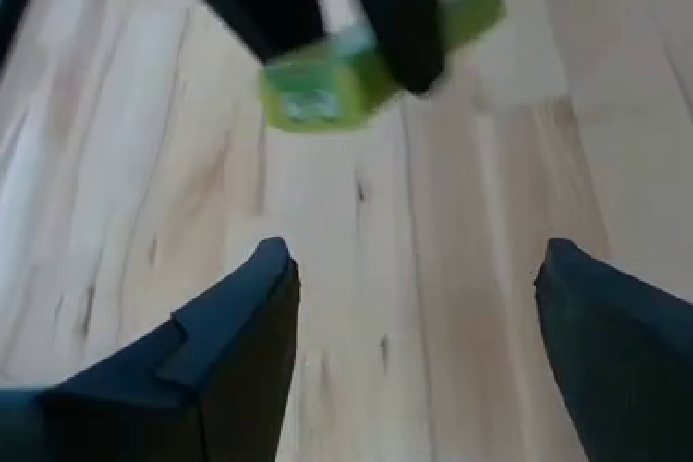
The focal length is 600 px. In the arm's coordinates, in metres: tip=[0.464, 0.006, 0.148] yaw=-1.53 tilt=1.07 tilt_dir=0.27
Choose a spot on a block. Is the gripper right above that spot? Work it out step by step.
Block: at (328, 80)
Going straight down, the gripper lands at: (542, 448)
Offset right in the image ≈ -0.008 m
Offset up in the image ≈ 0.032 m
Image right, in the arm's axes = (cos(yaw), sin(yaw)) = (cos(-1.53), sin(-1.53)) = (0.041, -0.999)
Image up, in the arm's axes = (-sin(yaw), cos(yaw)) = (0.999, 0.041)
Move = offset right × image right + offset up × image up = -0.008 × (0.041, -0.999) + 0.032 × (0.999, 0.041) = (0.032, 0.009) m
Goal = tip + move = (0.464, 0.006) + (0.032, 0.009) = (0.496, 0.015) m
Length of the move = √(0.032² + 0.009²) = 0.033 m
Lined up (within 0.02 m)? 0.033 ≥ 0.02, so no
